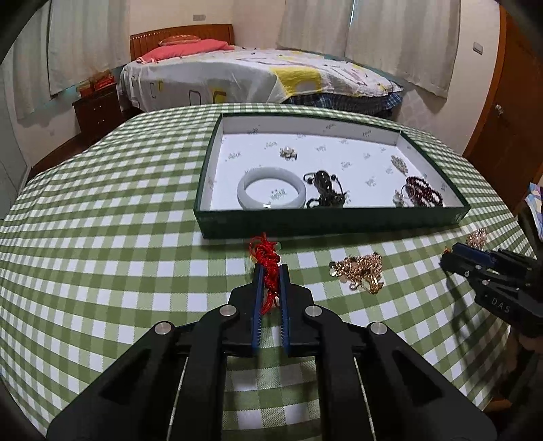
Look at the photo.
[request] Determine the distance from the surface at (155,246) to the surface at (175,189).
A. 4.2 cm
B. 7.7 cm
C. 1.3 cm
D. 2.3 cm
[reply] B
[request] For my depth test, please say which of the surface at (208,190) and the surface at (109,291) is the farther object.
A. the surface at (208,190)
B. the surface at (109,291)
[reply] A
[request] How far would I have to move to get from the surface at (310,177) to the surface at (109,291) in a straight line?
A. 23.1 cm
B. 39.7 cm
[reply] A
